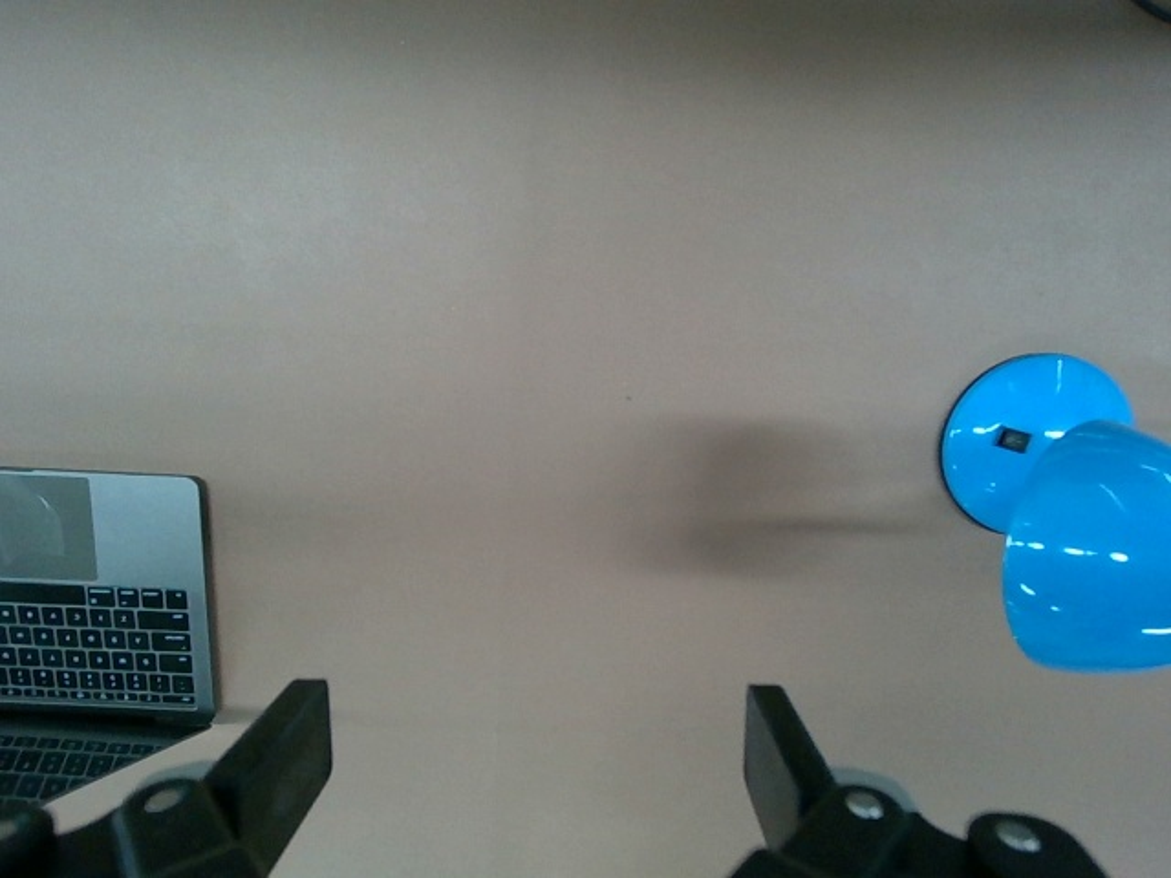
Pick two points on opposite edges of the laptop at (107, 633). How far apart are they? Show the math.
Actual size ≈ 22.0 cm
Opposite edges: (107, 472), (107, 772)
Size in pixels = 772 - 472 = 300 px
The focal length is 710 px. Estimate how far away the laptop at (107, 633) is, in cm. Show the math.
Distance from the camera = focal length * actual size / size in pixels = 710 * 22.0 / 300 = 52.1 cm
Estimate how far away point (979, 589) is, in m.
0.56
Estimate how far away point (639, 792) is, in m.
0.60
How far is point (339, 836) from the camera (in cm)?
60.6
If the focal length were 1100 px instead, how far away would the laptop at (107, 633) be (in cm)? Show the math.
Distance from the camera = focal length * actual size / size in pixels = 1100 * 22.0 / 300 = 80.7 cm
